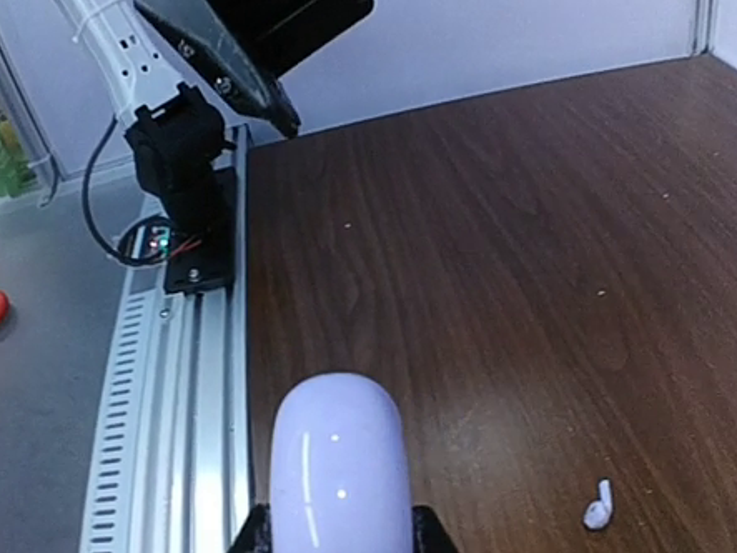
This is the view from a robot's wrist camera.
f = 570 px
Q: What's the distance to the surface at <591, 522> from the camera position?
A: about 29.9 cm
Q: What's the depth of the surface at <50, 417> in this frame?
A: about 41.8 cm
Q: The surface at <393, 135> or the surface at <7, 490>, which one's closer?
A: the surface at <7, 490>
